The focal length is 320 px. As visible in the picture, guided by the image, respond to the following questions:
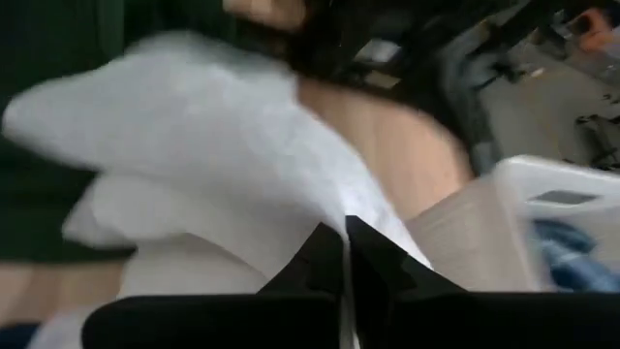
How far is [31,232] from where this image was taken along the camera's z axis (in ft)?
0.780

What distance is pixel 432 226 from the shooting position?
257 millimetres

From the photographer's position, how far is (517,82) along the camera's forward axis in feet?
9.251

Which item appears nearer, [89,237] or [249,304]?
[249,304]

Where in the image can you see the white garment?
(292, 184)

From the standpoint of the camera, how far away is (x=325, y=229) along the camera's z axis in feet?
0.298

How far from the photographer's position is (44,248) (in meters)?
0.239

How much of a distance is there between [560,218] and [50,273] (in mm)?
476

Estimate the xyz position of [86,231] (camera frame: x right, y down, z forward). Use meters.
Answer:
(-0.182, 0.045, 0.249)

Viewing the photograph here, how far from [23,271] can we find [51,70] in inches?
6.89

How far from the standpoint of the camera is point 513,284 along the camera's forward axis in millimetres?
186

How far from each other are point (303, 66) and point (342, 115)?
8.9 centimetres

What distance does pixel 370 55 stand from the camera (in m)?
0.234

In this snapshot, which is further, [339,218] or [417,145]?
[417,145]

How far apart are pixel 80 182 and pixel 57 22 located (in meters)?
0.162

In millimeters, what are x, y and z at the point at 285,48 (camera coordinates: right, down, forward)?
(-38, -179, 442)

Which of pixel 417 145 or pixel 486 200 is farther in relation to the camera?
pixel 417 145

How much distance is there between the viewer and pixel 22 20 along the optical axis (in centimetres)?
29.2
